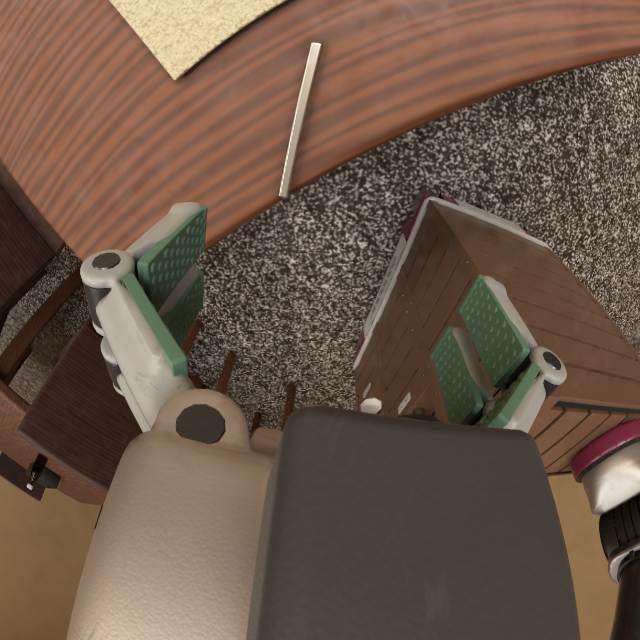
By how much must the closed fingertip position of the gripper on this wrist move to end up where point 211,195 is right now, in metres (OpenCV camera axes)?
(-0.115, -0.111, 0.161)

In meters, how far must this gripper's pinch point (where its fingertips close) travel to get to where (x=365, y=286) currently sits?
1.15

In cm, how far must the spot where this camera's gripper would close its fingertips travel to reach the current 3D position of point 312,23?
23.8

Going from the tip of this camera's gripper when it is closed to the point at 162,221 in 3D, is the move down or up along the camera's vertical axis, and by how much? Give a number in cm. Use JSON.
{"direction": "up", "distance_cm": 2.0}

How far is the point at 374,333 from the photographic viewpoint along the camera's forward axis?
117.0 cm

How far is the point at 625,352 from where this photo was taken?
0.51 meters

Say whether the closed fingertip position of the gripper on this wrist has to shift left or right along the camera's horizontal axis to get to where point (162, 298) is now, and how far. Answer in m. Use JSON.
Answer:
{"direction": "left", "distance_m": 0.056}

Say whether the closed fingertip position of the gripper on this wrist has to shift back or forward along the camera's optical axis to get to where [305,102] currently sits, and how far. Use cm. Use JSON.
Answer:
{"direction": "forward", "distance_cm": 9.6}

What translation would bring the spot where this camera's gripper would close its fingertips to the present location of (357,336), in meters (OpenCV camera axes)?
(0.160, 0.086, 1.303)

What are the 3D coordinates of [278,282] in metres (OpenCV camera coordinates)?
(-0.164, -0.148, 1.272)

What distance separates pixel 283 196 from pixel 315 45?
0.14 metres

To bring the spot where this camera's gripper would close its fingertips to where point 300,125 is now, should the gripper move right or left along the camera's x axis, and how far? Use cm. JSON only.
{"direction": "left", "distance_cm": 2.3}

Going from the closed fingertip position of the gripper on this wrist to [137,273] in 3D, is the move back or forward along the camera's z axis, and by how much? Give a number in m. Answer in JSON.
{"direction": "back", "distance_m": 0.049}

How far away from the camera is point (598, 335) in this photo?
519mm

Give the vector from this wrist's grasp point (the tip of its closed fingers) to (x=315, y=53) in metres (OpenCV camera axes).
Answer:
(-0.010, -0.204, 0.067)

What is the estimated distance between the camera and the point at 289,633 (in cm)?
1.4

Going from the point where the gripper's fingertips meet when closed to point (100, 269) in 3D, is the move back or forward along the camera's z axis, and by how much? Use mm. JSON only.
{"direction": "back", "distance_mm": 65}

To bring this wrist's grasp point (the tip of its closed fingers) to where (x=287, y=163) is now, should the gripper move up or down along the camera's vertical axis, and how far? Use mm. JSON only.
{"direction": "up", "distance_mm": 127}
